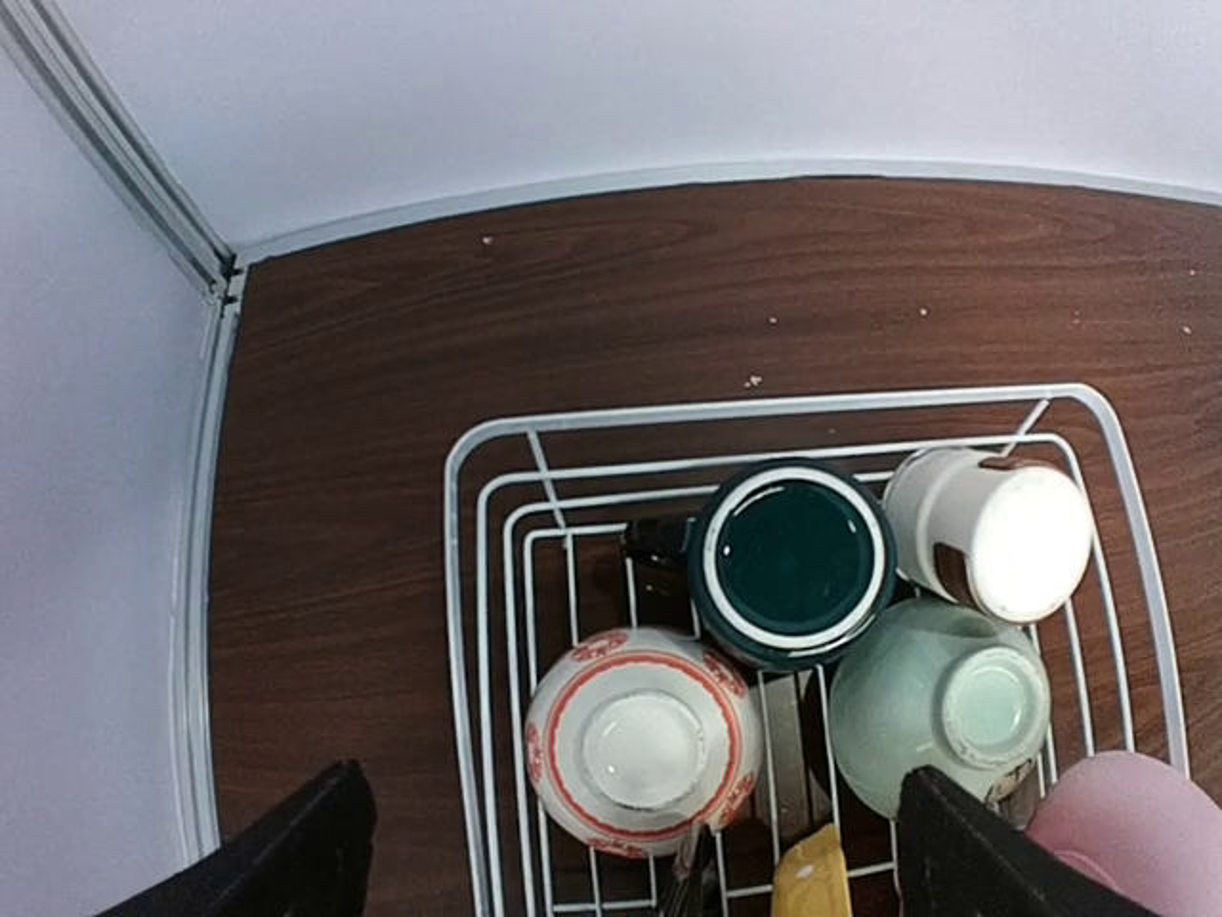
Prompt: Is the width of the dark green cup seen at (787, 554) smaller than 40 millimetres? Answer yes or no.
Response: No

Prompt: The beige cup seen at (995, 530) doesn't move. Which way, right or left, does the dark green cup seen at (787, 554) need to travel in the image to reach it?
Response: Right

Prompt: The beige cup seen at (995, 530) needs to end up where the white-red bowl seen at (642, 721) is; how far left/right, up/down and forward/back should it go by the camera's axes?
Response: 138 millimetres left, then 73 millimetres down, then 14 millimetres forward

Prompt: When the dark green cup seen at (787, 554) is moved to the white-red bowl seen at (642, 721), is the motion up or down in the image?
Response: Down

